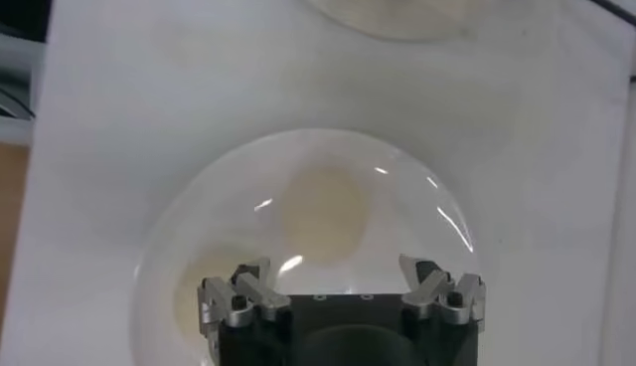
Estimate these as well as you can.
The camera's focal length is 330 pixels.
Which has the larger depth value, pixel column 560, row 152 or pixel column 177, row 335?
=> Pixel column 560, row 152
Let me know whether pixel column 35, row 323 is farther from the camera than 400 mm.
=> No
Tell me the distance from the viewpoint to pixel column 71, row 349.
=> 262 mm
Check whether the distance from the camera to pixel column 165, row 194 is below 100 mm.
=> No
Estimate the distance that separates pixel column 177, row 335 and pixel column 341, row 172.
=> 196 mm
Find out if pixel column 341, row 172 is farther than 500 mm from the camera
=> No
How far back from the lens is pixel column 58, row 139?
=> 260 mm
